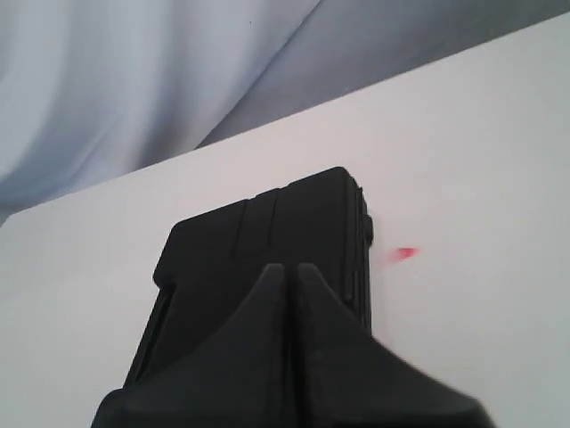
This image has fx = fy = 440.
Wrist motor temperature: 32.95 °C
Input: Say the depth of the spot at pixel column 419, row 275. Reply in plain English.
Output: The distance between the lens and the spot at pixel column 419, row 275 is 36 cm.
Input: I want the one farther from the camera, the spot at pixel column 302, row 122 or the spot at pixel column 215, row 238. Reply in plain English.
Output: Measured from the camera, the farther of the spot at pixel column 302, row 122 and the spot at pixel column 215, row 238 is the spot at pixel column 302, row 122.
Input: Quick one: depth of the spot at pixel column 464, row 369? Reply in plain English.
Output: In camera coordinates, the spot at pixel column 464, row 369 has a depth of 29 cm.
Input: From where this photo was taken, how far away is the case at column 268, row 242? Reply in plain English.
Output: The distance between the lens and the case at column 268, row 242 is 39 cm.
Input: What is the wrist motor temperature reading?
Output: 32.95 °C
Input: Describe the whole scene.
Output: A black, boxy object sits on a plain white surface, with a dark, blurry shape in front of it at the bottom of the view. There is a small red mark on the surface to the right, and a pale grey backdrop runs across the top.
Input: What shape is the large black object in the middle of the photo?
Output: It is a boxy, roughly rectangular block with slightly rounded corners.
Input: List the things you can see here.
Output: Black boxy object, dark blurry shape, white surface, red mark, grey backdrop
